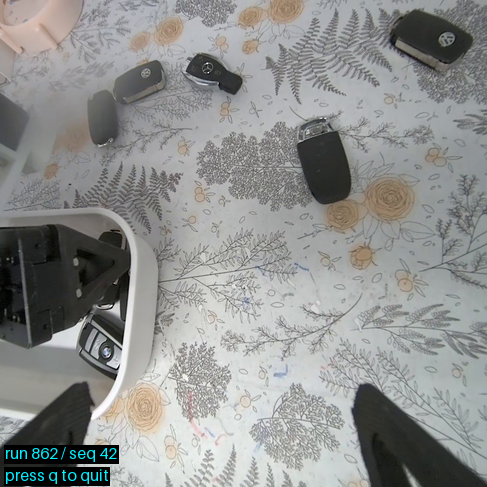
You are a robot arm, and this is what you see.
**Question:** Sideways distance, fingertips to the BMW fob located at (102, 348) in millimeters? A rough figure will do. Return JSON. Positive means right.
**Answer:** {"right_mm": -116}

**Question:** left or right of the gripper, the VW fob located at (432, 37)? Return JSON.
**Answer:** {"value": "right"}

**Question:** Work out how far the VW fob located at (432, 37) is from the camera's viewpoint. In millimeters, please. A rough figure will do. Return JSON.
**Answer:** {"value_mm": 249}

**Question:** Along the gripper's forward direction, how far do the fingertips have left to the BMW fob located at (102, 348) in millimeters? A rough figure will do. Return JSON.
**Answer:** {"value_mm": 129}

